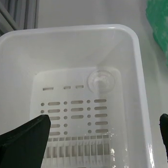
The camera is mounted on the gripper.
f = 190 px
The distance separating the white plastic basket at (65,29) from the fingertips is 0.270 m.
